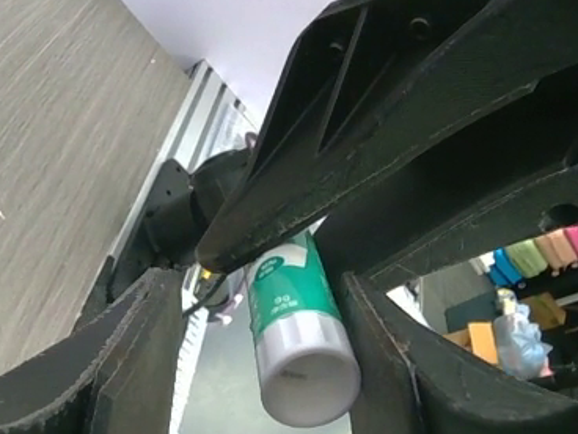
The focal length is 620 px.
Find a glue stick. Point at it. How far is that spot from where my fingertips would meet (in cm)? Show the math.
Where the fingertips would meet: pixel (257, 278), depth ~ 14.9 cm
Glue stick: pixel (307, 365), depth ~ 11.2 cm
Ahead = object depth - fingertip depth = 11.2 - 14.9 = -3.7 cm
Right of the fingertips ~ 1.0 cm
Down from the fingertips ~ 1.1 cm
Total distance = sqrt(ahead**2 + right**2 + down**2) = sqrt((-3.7)**2 + 1.0**2 + 1.1**2) = 4.0 cm
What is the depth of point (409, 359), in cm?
8.8
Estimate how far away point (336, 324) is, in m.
0.120
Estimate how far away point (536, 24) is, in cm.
12.2
